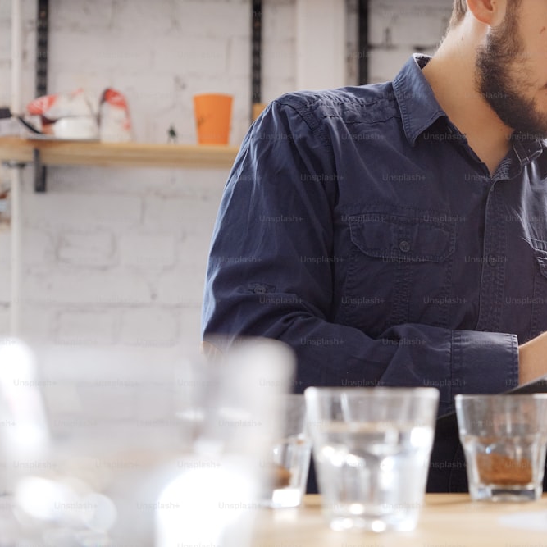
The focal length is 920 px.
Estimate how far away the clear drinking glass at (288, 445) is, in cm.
76.6
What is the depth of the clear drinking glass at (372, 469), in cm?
62.7
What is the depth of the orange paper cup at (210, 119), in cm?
274.0
